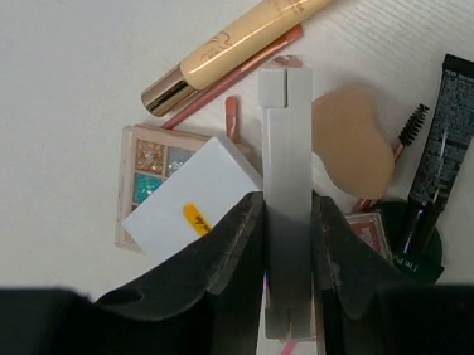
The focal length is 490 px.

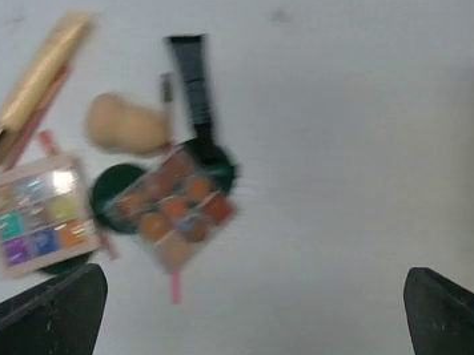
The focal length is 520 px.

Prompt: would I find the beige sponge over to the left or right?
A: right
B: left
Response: B

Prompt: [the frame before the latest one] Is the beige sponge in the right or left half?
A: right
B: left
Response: A

